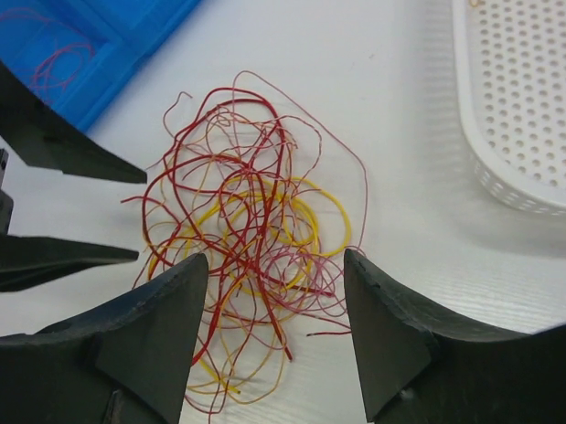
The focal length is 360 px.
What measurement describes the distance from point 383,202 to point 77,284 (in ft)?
1.044

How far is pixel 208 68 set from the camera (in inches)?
16.55

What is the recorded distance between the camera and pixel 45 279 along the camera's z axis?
220 mm

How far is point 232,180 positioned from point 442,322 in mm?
302

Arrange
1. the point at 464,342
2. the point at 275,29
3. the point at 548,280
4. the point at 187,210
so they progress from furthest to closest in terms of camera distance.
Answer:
the point at 275,29 → the point at 187,210 → the point at 548,280 → the point at 464,342

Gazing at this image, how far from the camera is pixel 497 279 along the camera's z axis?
10.75 inches

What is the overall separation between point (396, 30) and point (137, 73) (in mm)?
309

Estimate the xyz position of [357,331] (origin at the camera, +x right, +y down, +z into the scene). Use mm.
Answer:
(25, 40, 121)

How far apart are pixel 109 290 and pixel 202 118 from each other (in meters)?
0.204

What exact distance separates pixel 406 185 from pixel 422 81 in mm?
109

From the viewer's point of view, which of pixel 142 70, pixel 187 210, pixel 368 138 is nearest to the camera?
pixel 368 138

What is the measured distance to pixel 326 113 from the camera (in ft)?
1.181

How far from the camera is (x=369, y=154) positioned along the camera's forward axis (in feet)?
1.097

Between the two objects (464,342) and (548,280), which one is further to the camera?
(548,280)

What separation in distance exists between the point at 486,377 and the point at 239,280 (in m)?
0.288

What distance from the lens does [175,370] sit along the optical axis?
0.347 ft

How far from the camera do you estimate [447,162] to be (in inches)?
12.31

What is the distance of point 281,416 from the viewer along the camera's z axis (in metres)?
0.283

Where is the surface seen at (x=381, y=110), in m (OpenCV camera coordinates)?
(0.095, -0.098, 0.346)

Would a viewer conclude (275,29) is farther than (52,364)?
Yes

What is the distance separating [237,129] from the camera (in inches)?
15.02

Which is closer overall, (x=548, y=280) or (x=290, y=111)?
(x=548, y=280)

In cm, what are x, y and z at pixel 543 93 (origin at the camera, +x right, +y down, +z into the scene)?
(22.6, -10.3, 30.8)
